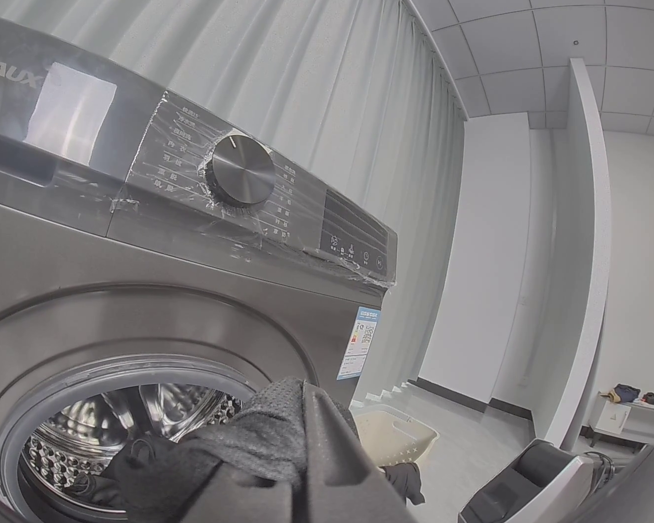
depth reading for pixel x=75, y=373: 129mm
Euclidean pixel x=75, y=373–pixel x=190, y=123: 215mm
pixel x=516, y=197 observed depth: 2173mm
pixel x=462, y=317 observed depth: 2251mm
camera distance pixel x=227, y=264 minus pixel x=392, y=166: -1207mm
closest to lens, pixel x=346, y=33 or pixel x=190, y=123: Pixel x=190, y=123
